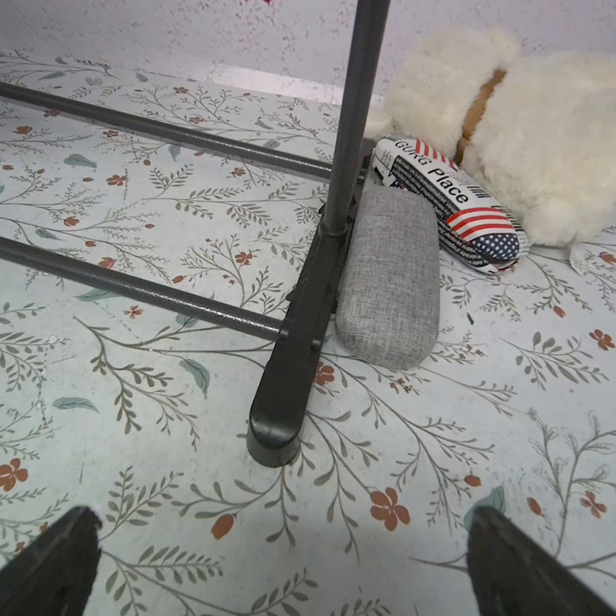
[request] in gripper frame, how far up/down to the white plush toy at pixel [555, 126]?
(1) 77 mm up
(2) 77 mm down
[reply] 1
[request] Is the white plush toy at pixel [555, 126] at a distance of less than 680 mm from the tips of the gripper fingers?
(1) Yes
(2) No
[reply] 1
